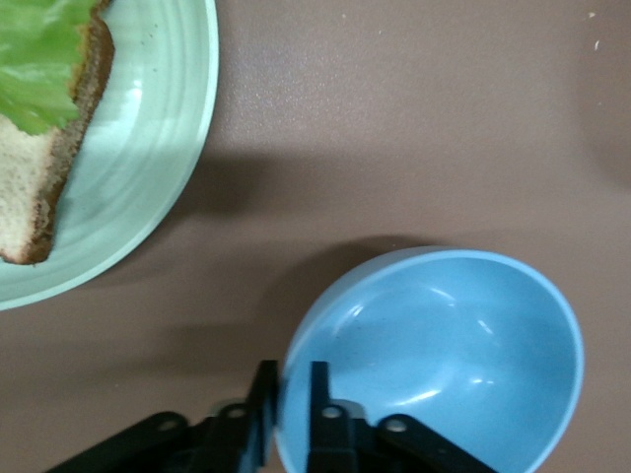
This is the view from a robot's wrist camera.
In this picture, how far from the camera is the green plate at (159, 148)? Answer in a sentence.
The camera depth at the green plate at (159, 148) is 0.153 m.
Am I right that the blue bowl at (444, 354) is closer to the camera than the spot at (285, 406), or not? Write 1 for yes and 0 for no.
0
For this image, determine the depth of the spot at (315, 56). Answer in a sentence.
From the lens, the spot at (315, 56) is about 0.166 m away.
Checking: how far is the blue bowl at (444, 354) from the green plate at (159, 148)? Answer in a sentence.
The vector from the blue bowl at (444, 354) to the green plate at (159, 148) has a length of 0.165 m.
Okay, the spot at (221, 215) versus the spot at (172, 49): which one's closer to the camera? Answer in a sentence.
Between the spot at (221, 215) and the spot at (172, 49), the one that comes first in depth is the spot at (172, 49).
